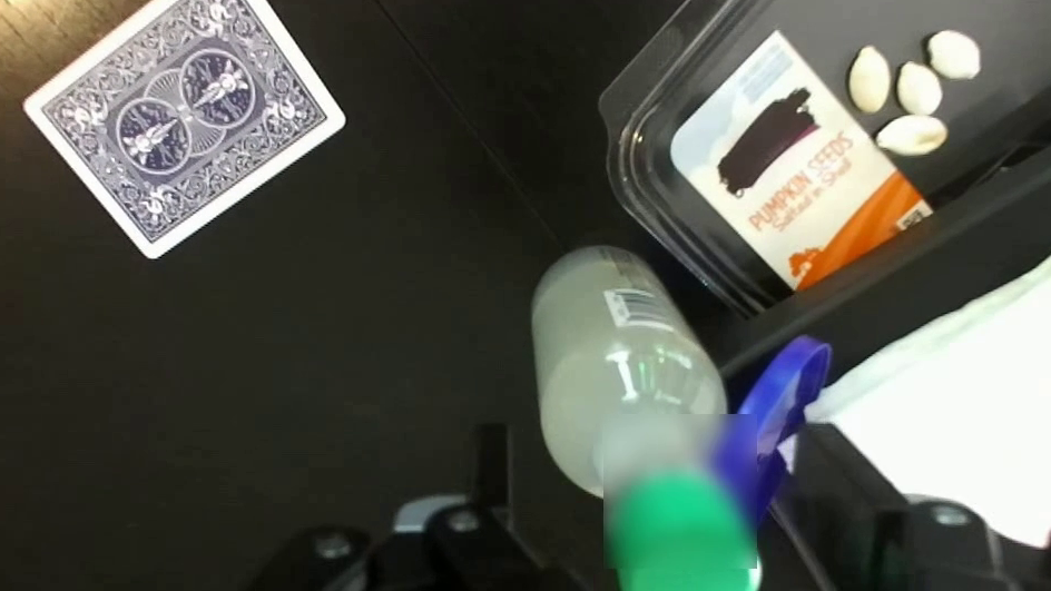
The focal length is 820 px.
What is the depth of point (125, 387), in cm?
31.6
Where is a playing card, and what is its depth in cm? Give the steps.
Location: (189, 106)
Edge pixels: (86, 184), (288, 32)
Span in pixels = √((288 − 86)² + (184 − 32)²) = 253 px
Physical span ≈ 8.9 cm
Distance = focal length × physical span / span in pixels = 820 × 8.9 / 253 = 28.8 cm
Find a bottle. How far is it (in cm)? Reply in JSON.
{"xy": [630, 382], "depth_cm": 17.9}
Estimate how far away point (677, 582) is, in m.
0.137
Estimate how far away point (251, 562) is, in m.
0.348
